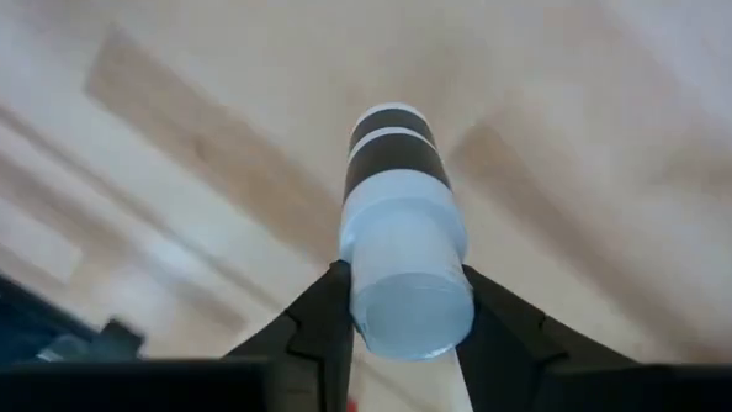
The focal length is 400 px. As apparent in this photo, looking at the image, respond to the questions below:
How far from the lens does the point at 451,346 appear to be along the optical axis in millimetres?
83

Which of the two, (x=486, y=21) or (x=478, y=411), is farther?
(x=486, y=21)

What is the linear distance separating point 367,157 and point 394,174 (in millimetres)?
15

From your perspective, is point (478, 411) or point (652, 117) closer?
point (478, 411)

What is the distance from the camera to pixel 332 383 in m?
0.070

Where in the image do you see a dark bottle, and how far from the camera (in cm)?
(401, 228), 8.8 cm

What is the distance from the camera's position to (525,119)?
177mm

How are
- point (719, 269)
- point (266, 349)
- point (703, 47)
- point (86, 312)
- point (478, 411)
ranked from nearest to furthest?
point (266, 349) → point (478, 411) → point (703, 47) → point (719, 269) → point (86, 312)

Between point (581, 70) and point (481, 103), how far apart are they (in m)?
0.042

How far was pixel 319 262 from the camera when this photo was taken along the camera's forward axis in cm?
22.0

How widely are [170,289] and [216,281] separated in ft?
0.101

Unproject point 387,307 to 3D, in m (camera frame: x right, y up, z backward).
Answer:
(0.004, -0.020, -0.078)

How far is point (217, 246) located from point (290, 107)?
3.56 inches

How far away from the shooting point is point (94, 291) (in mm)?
247

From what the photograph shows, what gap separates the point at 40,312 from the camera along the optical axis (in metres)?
0.257

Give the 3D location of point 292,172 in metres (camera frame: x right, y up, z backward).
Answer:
(-0.036, 0.017, -0.199)

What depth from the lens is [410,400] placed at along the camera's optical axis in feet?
0.845

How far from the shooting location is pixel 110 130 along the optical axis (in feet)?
0.657
